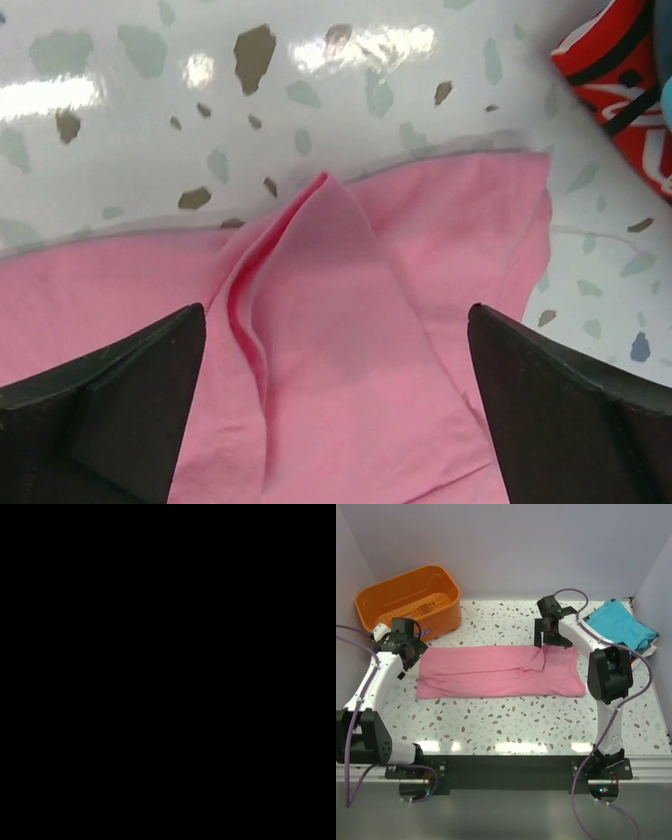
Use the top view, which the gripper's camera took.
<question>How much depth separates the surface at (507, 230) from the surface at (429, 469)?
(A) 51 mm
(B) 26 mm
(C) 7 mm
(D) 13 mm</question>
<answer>(A)</answer>
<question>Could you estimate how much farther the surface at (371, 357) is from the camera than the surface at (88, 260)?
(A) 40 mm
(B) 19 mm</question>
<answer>(A)</answer>
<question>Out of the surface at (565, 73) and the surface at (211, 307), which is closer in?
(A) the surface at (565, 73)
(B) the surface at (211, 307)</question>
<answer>(A)</answer>
